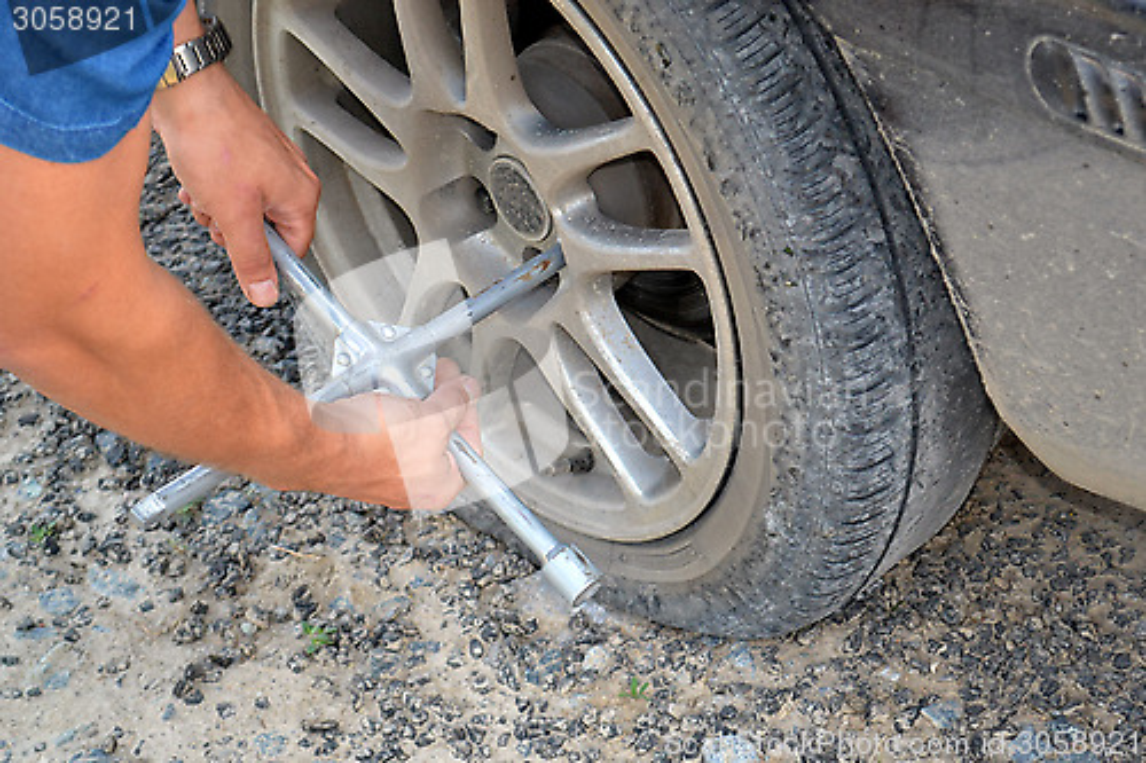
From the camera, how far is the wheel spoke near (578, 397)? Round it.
Roughly 161 centimeters
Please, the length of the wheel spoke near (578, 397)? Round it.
Roughly 18 centimeters
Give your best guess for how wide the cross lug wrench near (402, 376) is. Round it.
Roughly 36 centimeters
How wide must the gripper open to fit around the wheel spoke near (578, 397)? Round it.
Roughly 4 centimeters
